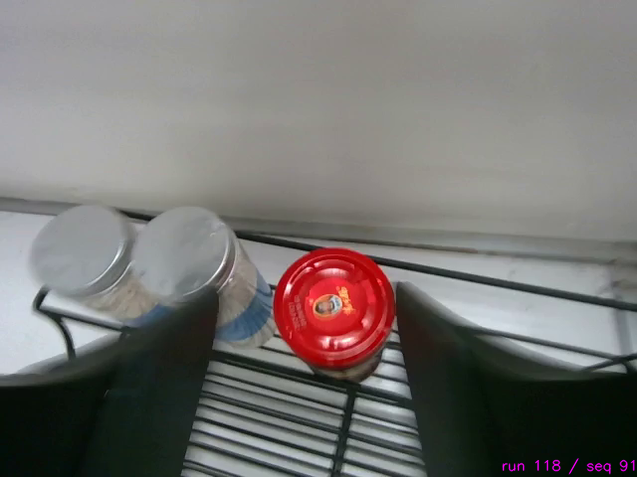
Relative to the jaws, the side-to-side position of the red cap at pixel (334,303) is 1.3cm right.
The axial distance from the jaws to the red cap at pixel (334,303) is 3.3cm.
